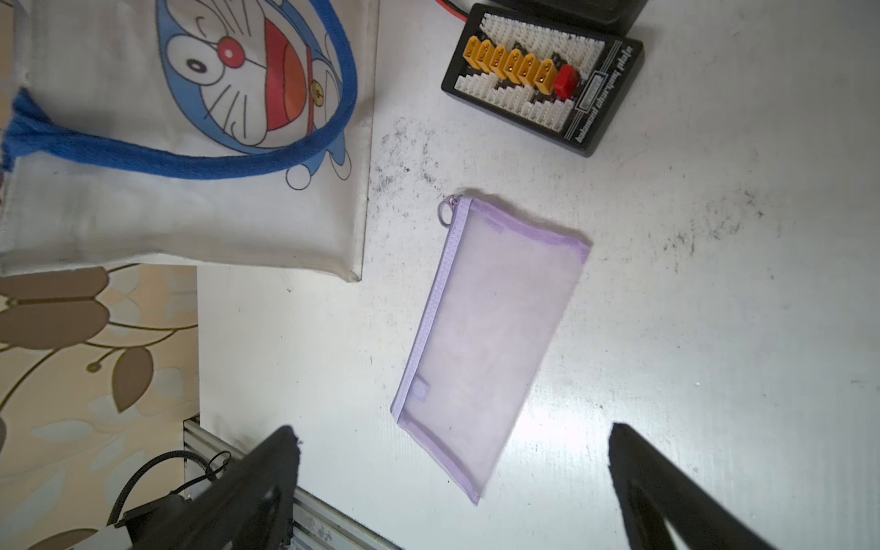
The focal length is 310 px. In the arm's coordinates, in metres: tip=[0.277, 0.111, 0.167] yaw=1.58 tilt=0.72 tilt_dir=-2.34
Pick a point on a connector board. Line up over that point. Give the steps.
Connector board: pixel (542, 80)
Going straight down, the gripper lands at: (565, 345)
Gap right in the image ≈ -0.010 m
Gap up in the image ≈ 0.179 m
Image right, in the arm's axes = (cos(yaw), sin(yaw)) = (cos(1.58), sin(1.58)) = (-0.009, 1.000)
Image up, in the arm's axes = (-sin(yaw), cos(yaw)) = (-1.000, -0.009)
Move = gap right * image right + gap up * image up = -0.010 * (-0.009, 1.000) + 0.179 * (-1.000, -0.009) = (-0.179, -0.012) m
Target = tip + move = (0.277, 0.111) + (-0.179, -0.012) = (0.098, 0.099) m
Distance to move = sqrt((-0.179)^2 + (-0.012)^2) = 0.179 m
Lined up before moving (within 0.02 m)? 0.179 >= 0.02, so no
